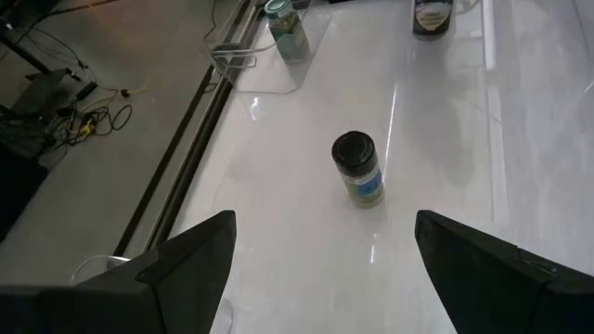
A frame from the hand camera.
### What's the z-distance of the surface at <65, 126> from the camera? In feet, please.
around 8.6 feet

### What's the z-distance of the black-lidded spice jar at <357, 167> from the camera? In feet, please.
around 1.0 feet

### What's the z-distance of the surface at <154, 51> from the camera? In feet, please.
around 9.1 feet

### What's the z-distance of the surface at <1, 173> from the camera? In feet, please.
around 6.8 feet

### What's the z-distance of the surface at <432, 168> from the camera? In feet, please.
around 1.3 feet

### What's the z-distance of the surface at <35, 93> from the camera? In feet, please.
around 9.5 feet

### how far apart the surface at <432, 168> and the black-lidded spice jar at <357, 167>
In feet, please.
around 0.5 feet

### How far does the surface at <217, 175> lie from the point of view of this shot? In feet, please.
around 1.6 feet

